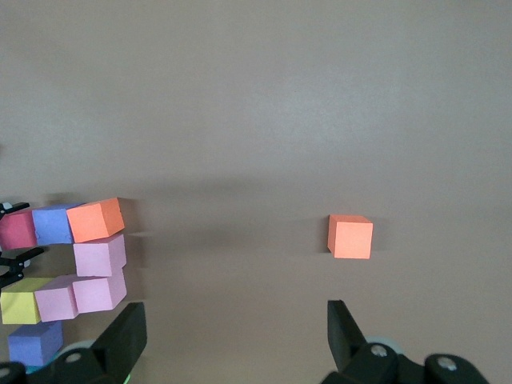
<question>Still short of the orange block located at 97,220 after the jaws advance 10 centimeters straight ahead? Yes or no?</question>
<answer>Yes.</answer>
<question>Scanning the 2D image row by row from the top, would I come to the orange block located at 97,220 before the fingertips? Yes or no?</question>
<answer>Yes.</answer>
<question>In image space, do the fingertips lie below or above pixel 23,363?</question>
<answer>Above.</answer>
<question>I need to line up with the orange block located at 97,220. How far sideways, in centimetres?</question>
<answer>Left 25.5 centimeters.</answer>
